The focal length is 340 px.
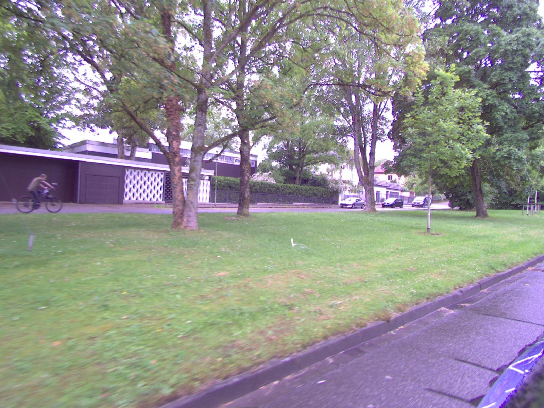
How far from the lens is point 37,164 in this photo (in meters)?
22.4

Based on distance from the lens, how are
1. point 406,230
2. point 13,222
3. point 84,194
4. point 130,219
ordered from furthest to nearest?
point 84,194
point 406,230
point 130,219
point 13,222

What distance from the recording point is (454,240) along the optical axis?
1112 centimetres

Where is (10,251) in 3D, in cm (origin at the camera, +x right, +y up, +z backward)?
(-456, -81, -559)

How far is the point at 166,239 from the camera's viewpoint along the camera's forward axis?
301 inches

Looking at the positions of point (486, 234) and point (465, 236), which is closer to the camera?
point (465, 236)

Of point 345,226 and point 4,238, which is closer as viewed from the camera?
point 4,238

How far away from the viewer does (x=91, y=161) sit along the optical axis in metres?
23.4

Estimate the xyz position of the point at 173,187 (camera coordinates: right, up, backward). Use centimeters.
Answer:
(-288, 47, -965)

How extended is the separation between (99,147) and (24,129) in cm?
596

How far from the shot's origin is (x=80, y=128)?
109 ft

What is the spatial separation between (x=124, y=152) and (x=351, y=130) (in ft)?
68.2

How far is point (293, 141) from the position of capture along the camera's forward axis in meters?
39.2

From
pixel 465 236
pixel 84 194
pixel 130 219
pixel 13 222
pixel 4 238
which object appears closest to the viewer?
pixel 4 238

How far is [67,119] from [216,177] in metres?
14.7

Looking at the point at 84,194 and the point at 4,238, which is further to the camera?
the point at 84,194

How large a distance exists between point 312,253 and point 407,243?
3765 millimetres

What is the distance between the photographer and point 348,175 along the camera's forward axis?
6200 centimetres

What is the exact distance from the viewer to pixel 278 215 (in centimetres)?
1724

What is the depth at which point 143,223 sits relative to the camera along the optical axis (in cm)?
1108

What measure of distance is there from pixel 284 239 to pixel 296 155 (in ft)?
123

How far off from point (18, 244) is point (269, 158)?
40.7 m

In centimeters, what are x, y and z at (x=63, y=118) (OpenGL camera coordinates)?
(-1858, 728, -2872)
